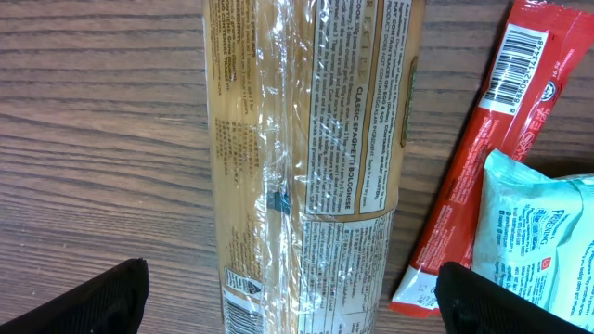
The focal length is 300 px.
Project the fingertip-to-barcode located at (522, 45) vector onto the approach axis: how long is it?
a) 3.0 centimeters
b) 1.7 centimeters
c) 5.2 centimeters
d) 9.2 centimeters

c

Project the fingertip-to-teal packet located at (533, 255) vector onto the approach axis: how long is it?
a) 4.4 centimeters
b) 2.5 centimeters
c) 13.3 centimeters
d) 7.7 centimeters

b

Exercise: find the lateral displacement from the fingertips to the teal packet located at (533, 255).
a) right: 9.9 centimeters
b) left: 9.9 centimeters

a

To line the hand up with the barcode located at (522, 45), how far left or right, and how far up or down?
a) left: 8.8 centimeters; up: 6.6 centimeters
b) left: 8.8 centimeters; down: 6.6 centimeters
c) right: 8.8 centimeters; down: 6.6 centimeters
d) right: 8.8 centimeters; up: 6.6 centimeters

d

